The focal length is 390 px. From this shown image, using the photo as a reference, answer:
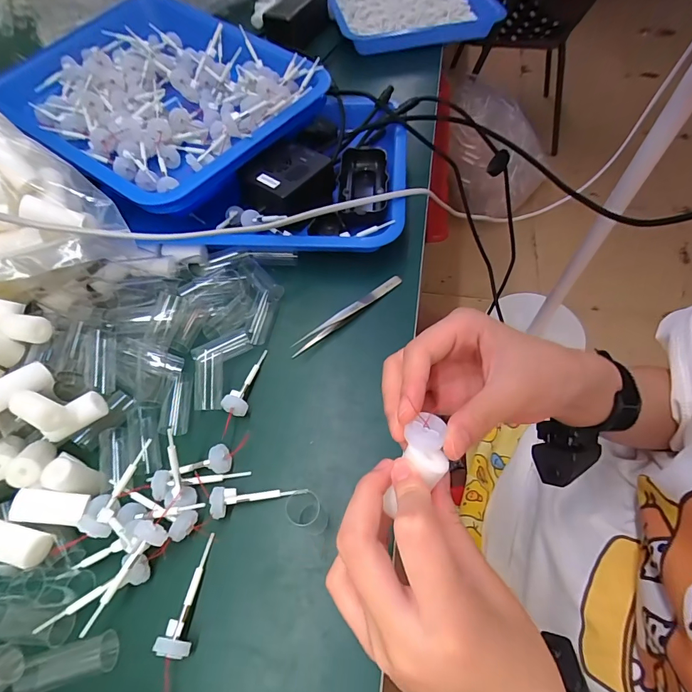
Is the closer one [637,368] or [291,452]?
[291,452]

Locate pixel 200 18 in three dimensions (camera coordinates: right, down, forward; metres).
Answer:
(-0.178, -0.402, 0.501)

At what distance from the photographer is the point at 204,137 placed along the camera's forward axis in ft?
1.402

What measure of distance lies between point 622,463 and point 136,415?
444mm

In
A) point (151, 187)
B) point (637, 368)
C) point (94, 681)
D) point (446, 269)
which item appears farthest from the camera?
point (446, 269)

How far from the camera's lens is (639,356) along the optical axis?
125.7cm

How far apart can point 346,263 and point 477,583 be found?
1.030 ft

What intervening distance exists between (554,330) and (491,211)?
59.5 centimetres

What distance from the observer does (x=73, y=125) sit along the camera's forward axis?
1.402 feet

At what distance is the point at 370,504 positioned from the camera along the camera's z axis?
0.171 m

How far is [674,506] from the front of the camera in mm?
268

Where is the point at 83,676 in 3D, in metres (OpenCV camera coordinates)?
(-0.154, 0.195, 0.230)

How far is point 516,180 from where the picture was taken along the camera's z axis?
1.410 meters

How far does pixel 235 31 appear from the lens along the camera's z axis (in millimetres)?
466

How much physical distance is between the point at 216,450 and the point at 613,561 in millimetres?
352

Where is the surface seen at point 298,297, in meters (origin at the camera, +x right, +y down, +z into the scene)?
(-0.047, -0.047, 0.392)

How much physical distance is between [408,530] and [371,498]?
1.27 inches

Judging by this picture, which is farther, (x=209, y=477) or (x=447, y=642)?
(x=209, y=477)

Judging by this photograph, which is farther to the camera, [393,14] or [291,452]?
[393,14]

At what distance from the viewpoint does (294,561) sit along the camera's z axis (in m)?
0.264

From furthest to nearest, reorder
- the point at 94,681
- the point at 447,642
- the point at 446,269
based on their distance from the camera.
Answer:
the point at 446,269, the point at 94,681, the point at 447,642

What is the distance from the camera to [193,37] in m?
0.503

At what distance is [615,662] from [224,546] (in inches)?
12.90
